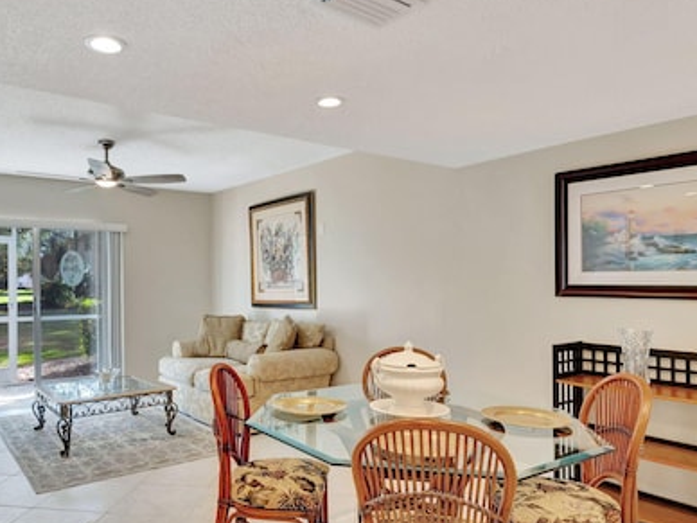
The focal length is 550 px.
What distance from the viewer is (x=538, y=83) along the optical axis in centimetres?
259

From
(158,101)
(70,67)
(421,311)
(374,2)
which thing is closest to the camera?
(374,2)

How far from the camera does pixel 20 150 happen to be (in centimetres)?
443

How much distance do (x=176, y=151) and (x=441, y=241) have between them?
94.7 inches

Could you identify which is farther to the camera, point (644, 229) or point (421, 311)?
point (421, 311)

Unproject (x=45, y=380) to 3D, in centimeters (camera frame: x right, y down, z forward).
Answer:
(-356, 140, 604)

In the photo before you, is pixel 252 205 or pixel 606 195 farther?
pixel 252 205

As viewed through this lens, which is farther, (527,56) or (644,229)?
(644,229)

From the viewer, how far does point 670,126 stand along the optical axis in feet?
10.8

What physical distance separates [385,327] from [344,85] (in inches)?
108

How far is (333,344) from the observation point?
530 centimetres

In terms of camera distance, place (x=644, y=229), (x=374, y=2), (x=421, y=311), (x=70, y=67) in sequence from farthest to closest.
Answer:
(x=421, y=311), (x=644, y=229), (x=70, y=67), (x=374, y=2)

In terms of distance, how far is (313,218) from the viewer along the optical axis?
18.3 feet

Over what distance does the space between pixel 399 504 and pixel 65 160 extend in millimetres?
4587

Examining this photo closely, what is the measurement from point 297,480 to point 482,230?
248 centimetres

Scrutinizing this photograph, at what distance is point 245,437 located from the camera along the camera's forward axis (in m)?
2.48

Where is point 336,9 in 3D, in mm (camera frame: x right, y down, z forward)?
(-45, -789, 1765)

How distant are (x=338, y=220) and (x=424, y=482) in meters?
3.82

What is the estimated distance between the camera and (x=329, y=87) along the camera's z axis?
248cm

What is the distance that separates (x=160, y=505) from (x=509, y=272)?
2717 millimetres

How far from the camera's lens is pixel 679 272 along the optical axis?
3265mm

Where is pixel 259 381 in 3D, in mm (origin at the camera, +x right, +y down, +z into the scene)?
(-788, 1052, 4747)

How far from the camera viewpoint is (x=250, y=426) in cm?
228
